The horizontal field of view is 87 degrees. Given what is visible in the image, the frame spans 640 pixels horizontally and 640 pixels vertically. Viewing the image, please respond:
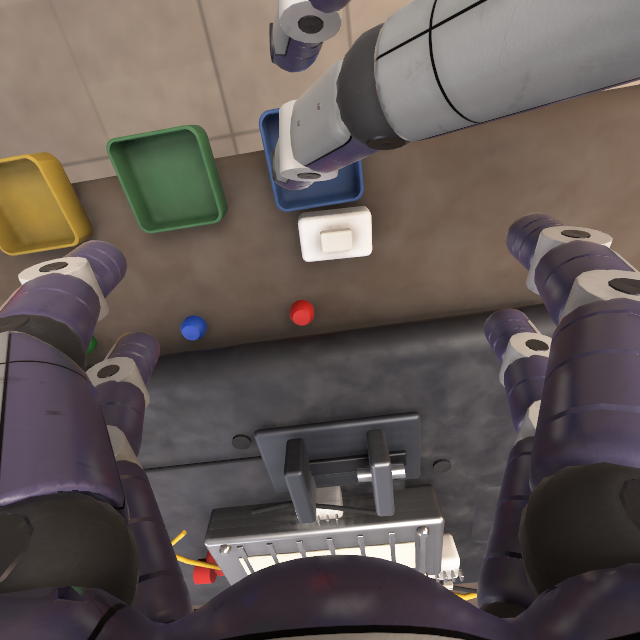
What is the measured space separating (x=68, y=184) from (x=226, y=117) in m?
0.790

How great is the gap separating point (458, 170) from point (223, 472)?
44.6cm

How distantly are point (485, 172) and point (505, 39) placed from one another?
29.7 cm

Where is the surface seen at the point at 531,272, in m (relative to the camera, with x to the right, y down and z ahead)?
(0.098, -0.022, 0.157)

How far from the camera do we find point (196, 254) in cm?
35.9

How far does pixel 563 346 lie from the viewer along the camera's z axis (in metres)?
0.090

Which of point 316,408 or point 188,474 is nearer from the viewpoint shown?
point 316,408

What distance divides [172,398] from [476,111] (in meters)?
0.394

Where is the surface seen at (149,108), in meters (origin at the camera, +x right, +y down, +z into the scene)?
(-0.479, -0.595, 0.949)

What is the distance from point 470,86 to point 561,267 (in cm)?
8.5

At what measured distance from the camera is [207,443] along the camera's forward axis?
42.6cm

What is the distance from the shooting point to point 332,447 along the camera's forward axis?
41.4 cm

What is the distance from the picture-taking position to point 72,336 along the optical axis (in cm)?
11.2

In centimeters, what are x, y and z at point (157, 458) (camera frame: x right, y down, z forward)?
(-21.2, 18.0, 44.0)

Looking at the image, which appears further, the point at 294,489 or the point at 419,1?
the point at 294,489

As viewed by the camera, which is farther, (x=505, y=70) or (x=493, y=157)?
(x=493, y=157)

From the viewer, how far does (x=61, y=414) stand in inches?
2.86

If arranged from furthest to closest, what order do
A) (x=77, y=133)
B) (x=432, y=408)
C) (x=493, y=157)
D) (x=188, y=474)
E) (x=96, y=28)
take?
(x=77, y=133) > (x=96, y=28) > (x=188, y=474) > (x=432, y=408) > (x=493, y=157)

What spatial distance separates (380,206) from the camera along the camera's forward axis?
0.336 metres

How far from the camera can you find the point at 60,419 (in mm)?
71

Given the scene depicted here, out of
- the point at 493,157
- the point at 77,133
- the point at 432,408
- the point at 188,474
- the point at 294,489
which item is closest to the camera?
the point at 493,157

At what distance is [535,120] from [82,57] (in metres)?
1.130

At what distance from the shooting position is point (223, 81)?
919 millimetres
